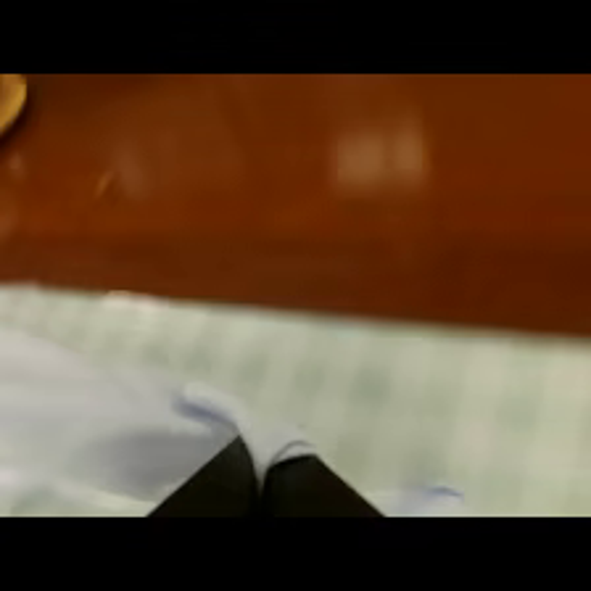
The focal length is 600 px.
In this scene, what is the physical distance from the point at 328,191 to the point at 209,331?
0.755ft

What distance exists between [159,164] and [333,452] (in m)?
0.492

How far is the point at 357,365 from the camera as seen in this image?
66.8cm

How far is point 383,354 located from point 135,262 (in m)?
0.364

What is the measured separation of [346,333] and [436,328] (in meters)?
0.099

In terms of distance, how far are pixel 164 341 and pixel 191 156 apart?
27.7cm

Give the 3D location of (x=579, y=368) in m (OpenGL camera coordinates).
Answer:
(0.308, -0.038, -0.580)

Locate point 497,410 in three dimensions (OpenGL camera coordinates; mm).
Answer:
(237, -81, -595)

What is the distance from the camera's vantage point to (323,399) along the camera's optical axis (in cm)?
66.8

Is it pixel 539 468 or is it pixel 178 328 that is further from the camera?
pixel 178 328

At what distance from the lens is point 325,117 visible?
802mm

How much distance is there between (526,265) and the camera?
2.096 feet

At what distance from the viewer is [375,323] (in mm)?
677

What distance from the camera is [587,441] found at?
55.4 centimetres

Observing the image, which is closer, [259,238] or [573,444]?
[573,444]

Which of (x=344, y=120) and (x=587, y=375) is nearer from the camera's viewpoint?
(x=587, y=375)

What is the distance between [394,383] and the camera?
645 millimetres

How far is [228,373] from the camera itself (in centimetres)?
71.6

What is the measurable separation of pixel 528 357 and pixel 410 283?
0.480ft

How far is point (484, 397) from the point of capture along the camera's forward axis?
1.983 feet

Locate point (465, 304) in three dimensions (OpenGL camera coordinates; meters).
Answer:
(0.222, 0.025, -0.644)
